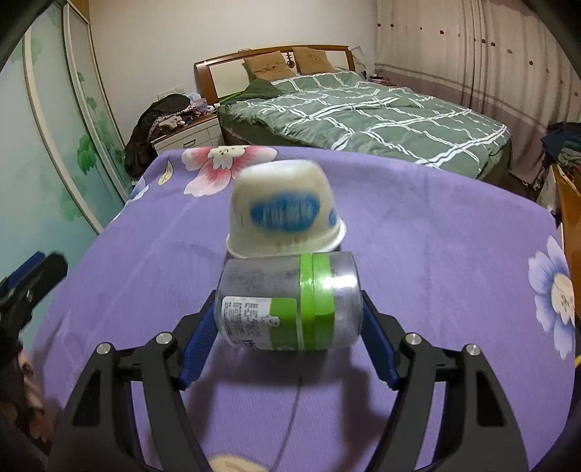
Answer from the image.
**Question:** How big is the depth gap between the spot at (368, 141) and the spot at (281, 260)?
**Answer:** approx. 22.2 inches

**Question:** Does the camera see the spot at (332, 316) from a shorter distance than the spot at (154, 204)? Write 1 for yes and 0 for no.
**Answer:** 1

**Question:** For this image, determine the depth of the spot at (120, 182).
**Answer:** approx. 47.4 inches

**Question:** Between the spot at (165, 204) and the spot at (332, 316), what's the distance?
**Answer:** approx. 10.1 inches

**Question:** what is distance of the spot at (329, 414) to the camera
**Answer:** approx. 3.7 inches

